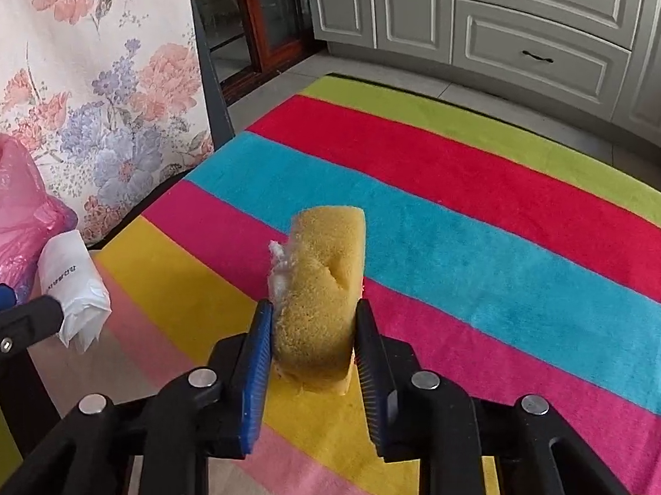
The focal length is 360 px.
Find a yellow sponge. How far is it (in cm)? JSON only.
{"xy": [314, 281], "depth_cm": 11.9}
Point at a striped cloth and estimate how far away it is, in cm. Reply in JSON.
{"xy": [527, 268], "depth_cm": 17.0}
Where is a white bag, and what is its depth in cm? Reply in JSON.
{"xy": [69, 276], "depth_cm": 17.7}
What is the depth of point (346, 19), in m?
1.584
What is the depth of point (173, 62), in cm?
48.1
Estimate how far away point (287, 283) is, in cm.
12.1
